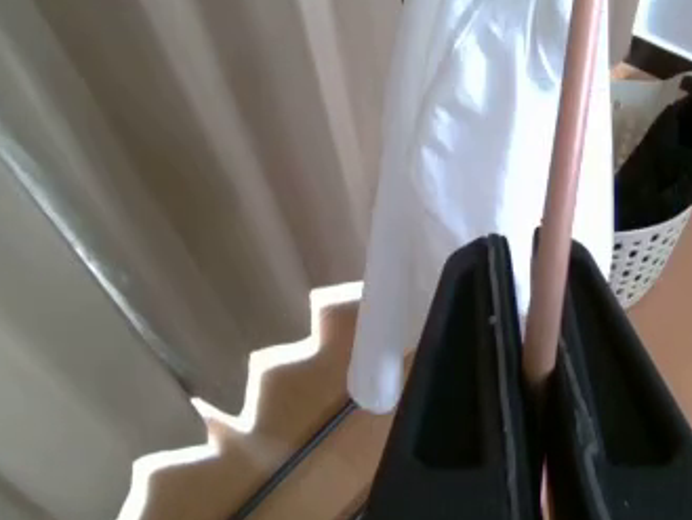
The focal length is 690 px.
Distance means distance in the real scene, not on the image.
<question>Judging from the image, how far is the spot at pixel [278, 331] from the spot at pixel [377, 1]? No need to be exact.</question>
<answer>0.63 m</answer>
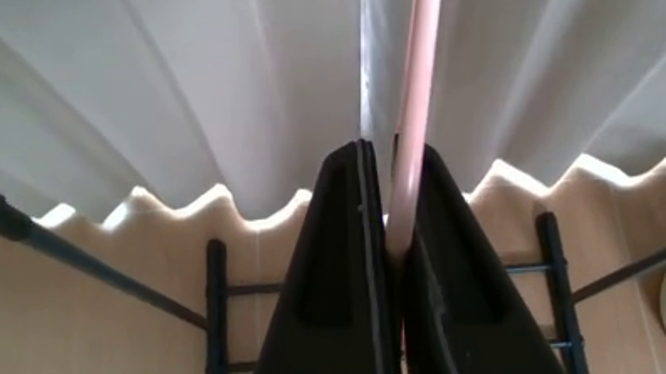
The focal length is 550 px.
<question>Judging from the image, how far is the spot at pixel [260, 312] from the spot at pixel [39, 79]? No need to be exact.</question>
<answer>0.67 m</answer>
